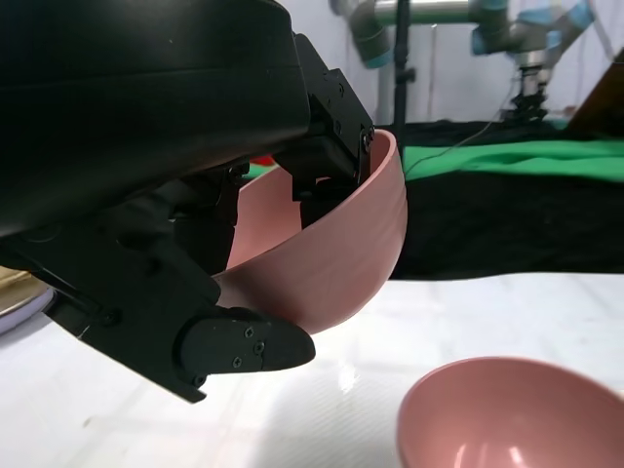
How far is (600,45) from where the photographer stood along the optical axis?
54.66 inches

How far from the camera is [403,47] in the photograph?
0.663 metres

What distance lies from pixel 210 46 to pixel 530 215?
0.743 metres

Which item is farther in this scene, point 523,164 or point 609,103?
point 609,103

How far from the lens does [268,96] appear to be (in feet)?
0.287

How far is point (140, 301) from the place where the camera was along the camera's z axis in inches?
3.47

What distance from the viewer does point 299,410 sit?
0.293 m

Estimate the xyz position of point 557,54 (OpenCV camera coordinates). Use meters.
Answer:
(0.678, -0.510, 1.082)

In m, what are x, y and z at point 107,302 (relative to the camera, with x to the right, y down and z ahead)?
(-0.045, 0.015, 0.083)

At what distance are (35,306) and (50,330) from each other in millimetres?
30

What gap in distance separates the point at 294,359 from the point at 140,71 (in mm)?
96

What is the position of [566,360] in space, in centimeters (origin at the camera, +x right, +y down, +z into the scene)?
(21.8, 11.0, 33.4)

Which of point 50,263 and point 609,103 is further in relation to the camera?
point 609,103

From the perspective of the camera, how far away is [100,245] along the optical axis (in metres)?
0.081

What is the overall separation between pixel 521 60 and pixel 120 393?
1.202m

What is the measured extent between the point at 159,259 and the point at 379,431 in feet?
0.786

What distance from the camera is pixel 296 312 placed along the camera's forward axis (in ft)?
0.445

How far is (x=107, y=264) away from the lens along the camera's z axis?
8.2cm

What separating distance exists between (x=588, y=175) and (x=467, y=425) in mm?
604

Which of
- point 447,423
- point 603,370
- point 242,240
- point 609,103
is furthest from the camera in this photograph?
point 609,103

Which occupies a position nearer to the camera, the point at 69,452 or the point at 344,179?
the point at 344,179

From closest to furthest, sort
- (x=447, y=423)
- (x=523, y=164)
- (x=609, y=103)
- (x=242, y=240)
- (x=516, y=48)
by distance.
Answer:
(x=242, y=240) < (x=447, y=423) < (x=523, y=164) < (x=609, y=103) < (x=516, y=48)

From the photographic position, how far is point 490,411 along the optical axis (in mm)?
258
